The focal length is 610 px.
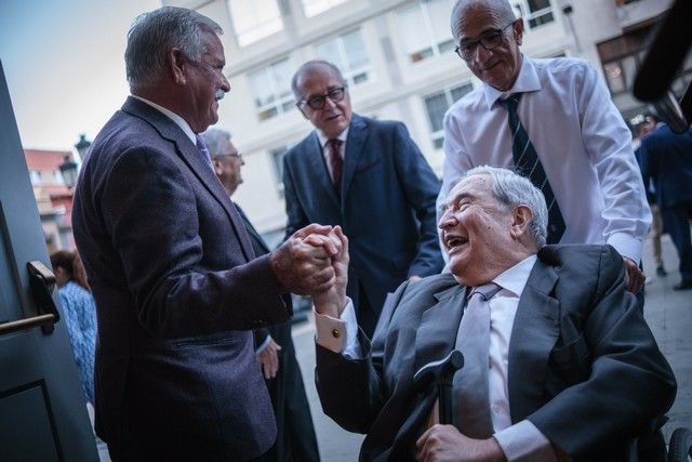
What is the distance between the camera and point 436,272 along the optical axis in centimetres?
257

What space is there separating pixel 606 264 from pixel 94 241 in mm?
1302

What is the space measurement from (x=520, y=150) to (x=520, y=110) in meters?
0.15

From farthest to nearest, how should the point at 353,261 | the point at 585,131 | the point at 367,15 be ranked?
the point at 367,15 → the point at 353,261 → the point at 585,131

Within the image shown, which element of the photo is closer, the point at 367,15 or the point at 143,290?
the point at 143,290

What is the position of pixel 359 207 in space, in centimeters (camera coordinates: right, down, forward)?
(6, -11, 280)

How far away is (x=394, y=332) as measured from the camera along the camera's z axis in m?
1.81

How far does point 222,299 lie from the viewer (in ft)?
4.25

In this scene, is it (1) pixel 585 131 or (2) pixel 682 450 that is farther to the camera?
(1) pixel 585 131

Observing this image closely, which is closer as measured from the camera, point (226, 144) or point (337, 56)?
point (226, 144)

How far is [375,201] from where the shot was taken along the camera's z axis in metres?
2.78

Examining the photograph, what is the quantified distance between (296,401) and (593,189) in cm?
161

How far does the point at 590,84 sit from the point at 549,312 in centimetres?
96

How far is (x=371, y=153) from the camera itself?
2.83 m

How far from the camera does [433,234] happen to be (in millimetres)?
2648

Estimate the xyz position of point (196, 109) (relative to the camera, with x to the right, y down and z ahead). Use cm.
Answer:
(-41, -33, 166)

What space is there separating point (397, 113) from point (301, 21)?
3.29m

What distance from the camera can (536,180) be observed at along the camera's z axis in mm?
2188

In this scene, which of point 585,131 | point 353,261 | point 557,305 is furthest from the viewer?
point 353,261

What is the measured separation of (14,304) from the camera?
6.17ft

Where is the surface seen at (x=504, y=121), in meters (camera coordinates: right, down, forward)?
(0.59, -0.40, 2.27)

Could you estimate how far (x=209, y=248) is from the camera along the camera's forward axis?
151 centimetres

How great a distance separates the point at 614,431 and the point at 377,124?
1.85 meters
